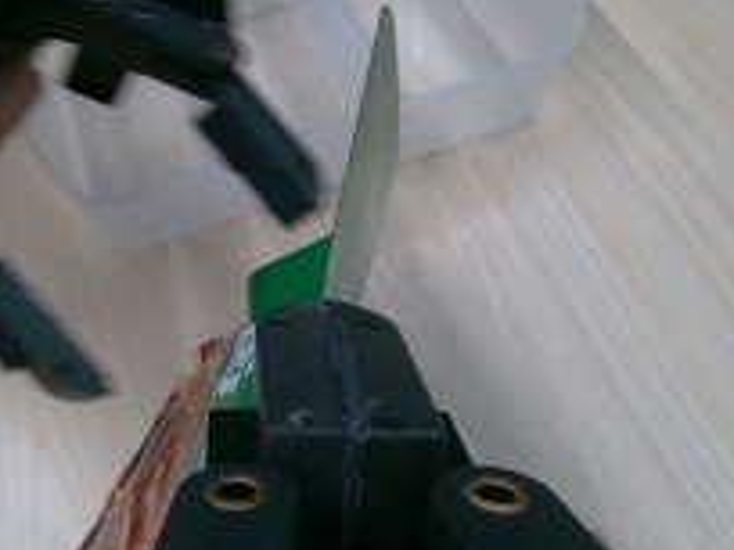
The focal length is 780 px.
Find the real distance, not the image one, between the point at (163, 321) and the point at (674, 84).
~26.2 cm
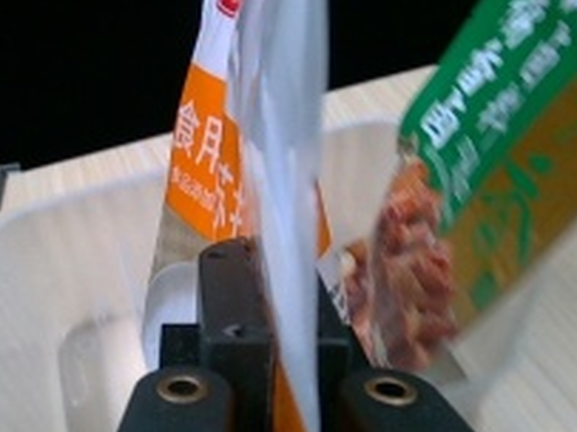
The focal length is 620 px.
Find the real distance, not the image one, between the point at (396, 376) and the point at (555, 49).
~19.3 cm
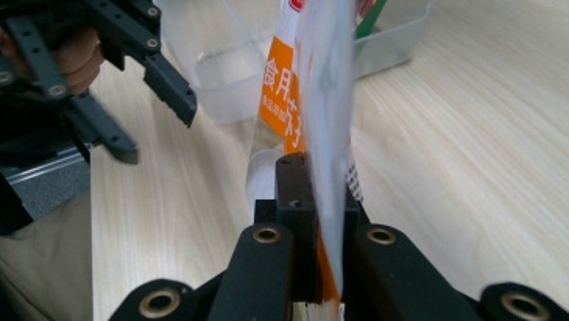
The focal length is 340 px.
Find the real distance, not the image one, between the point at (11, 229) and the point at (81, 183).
~69.3 cm
